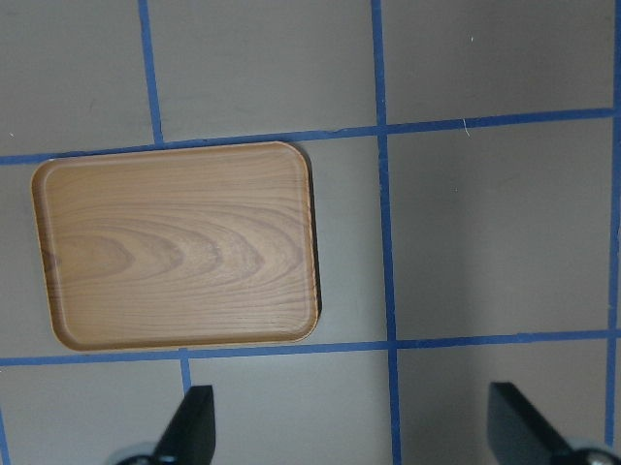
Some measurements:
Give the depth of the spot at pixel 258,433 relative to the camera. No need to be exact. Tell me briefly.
Roughly 54 centimeters.
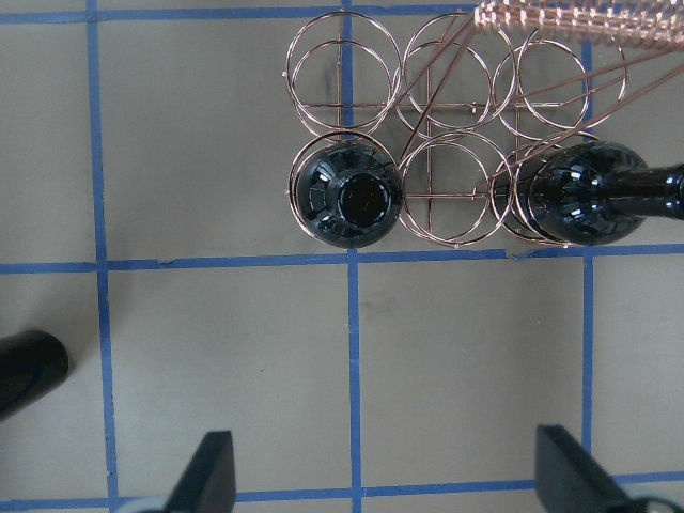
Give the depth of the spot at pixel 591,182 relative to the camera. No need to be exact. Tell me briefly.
Roughly 32 centimeters.
